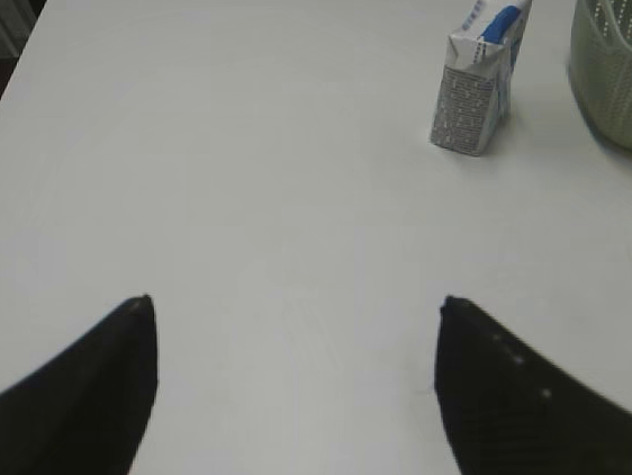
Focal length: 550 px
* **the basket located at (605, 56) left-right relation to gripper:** right
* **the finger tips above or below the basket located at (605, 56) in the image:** below
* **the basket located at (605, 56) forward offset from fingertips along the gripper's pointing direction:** 29.1 centimeters
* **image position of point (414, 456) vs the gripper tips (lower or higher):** lower
